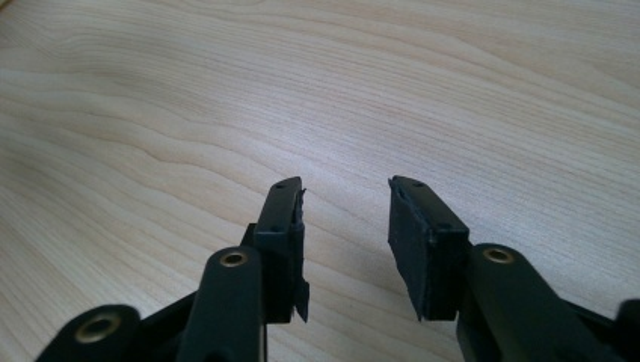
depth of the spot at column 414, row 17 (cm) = 18.6
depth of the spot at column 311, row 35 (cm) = 19.5
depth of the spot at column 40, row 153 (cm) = 19.4
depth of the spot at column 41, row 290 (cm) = 15.2
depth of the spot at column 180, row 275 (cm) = 14.3
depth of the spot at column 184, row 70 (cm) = 20.3
